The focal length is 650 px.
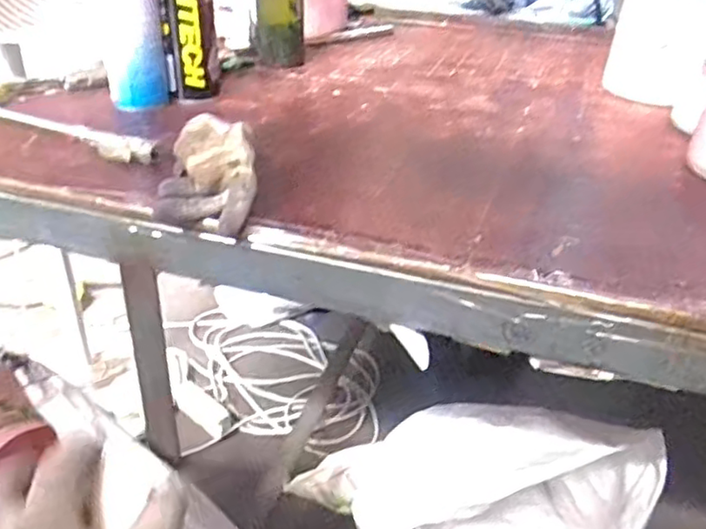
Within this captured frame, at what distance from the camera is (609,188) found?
614 mm

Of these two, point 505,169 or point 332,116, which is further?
point 332,116

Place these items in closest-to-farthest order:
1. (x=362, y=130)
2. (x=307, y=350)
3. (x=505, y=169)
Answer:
1. (x=505, y=169)
2. (x=362, y=130)
3. (x=307, y=350)

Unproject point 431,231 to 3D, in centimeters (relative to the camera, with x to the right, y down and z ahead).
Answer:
(6.5, -2.7, 53.2)

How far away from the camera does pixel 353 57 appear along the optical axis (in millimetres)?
1006

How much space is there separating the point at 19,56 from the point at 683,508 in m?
1.35

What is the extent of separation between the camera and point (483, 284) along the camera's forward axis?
18.67 inches

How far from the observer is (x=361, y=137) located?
0.71 m

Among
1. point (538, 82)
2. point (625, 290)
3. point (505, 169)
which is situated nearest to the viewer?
point (625, 290)

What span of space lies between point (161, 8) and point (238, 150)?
0.989 ft

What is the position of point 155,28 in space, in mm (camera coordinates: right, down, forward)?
(-224, -268, 736)

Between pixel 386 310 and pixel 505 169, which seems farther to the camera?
pixel 505 169

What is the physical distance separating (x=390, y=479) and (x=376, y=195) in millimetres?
461

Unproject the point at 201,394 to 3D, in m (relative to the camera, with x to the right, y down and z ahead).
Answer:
(-0.305, 0.261, 1.304)

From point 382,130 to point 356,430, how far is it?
29.48 inches

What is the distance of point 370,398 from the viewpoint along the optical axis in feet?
4.42

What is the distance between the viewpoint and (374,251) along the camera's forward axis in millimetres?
504

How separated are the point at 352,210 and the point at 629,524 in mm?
529

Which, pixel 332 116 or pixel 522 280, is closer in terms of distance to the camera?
pixel 522 280

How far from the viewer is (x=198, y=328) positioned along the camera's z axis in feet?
5.05

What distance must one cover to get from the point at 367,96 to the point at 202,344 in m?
0.84

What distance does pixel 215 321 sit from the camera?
5.131ft

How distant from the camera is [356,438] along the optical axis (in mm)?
1293
